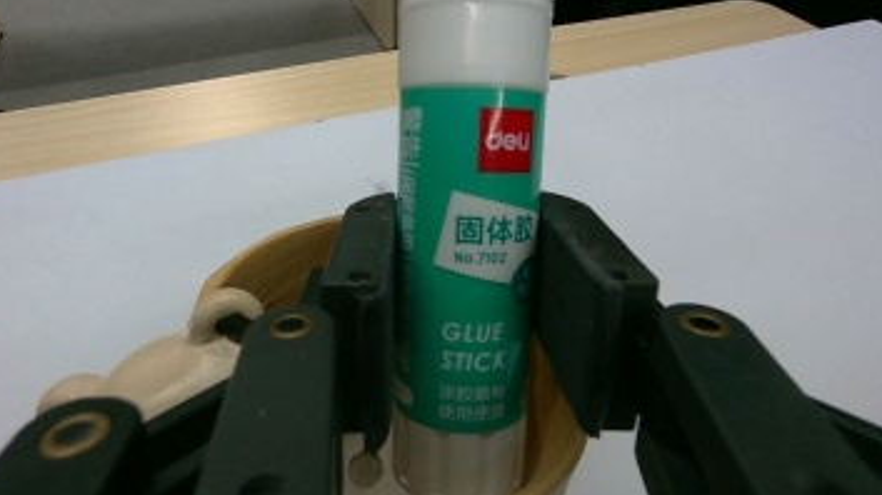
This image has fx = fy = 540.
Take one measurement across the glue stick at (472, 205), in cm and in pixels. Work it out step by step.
True span: about 2.1 cm
Edge pixels: (397, 201), (539, 209)
Span in the image = sqrt((539 - 397)^2 + (209 - 201)^2) = 142 px
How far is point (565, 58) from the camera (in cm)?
38.0
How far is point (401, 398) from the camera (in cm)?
8.1
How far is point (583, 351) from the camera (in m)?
0.069
